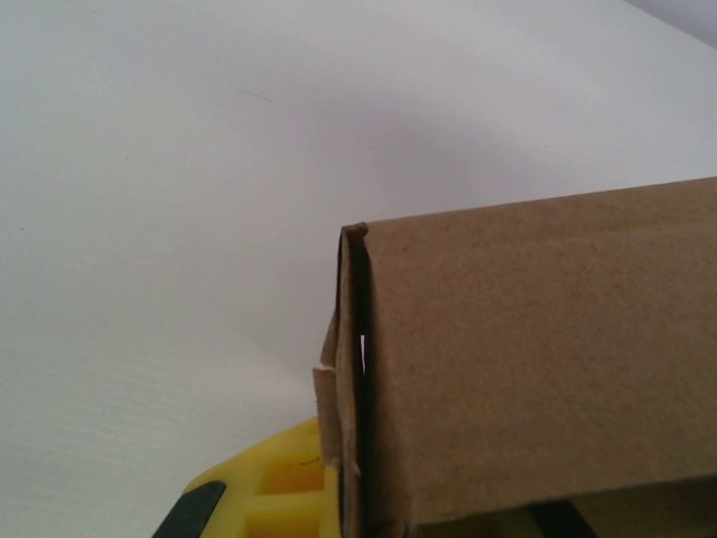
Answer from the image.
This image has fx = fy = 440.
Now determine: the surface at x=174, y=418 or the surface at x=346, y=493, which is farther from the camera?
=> The surface at x=174, y=418.
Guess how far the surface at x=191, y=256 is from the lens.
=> 21.2 centimetres.
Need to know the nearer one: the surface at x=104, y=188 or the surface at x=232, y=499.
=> The surface at x=232, y=499.
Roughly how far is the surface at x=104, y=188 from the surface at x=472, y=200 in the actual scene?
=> 21.0 centimetres.
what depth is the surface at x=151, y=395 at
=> 18.8 centimetres.
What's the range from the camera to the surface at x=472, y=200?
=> 28.4 centimetres.
